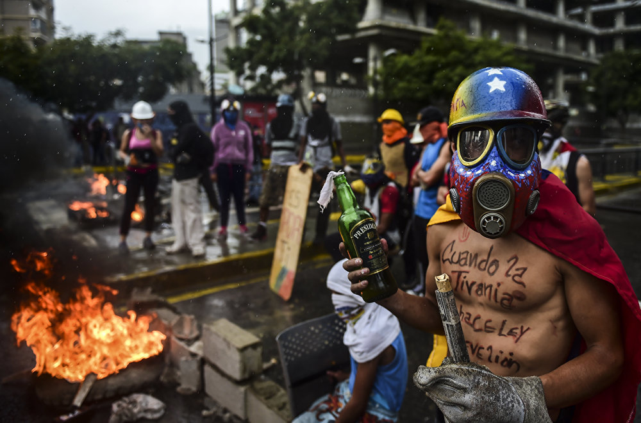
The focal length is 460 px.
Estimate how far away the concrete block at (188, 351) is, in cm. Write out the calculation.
Endpoints: (168, 350), (202, 350)
Physical size ≈ 26.4 cm
Size in the image = 202 - 168 = 34 px
Distance = focal length × physical size / size in the image = 460 × 26.4 / 34 = 357.2 cm
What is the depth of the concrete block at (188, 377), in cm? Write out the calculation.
Endpoints: (189, 355), (189, 394)
Physical size ≈ 28.7 cm
Size in the image = 394 - 355 = 39 px
Distance = focal length × physical size / size in the image = 460 × 28.7 / 39 = 338.5 cm
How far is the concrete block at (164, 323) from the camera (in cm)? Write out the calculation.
Endpoints: (149, 311), (172, 334)
Physical size ≈ 27.7 cm
Size in the image = √((172 - 149)² + (334 - 311)²) = 33 px
Distance = focal length × physical size / size in the image = 460 × 27.7 / 33 = 386.1 cm
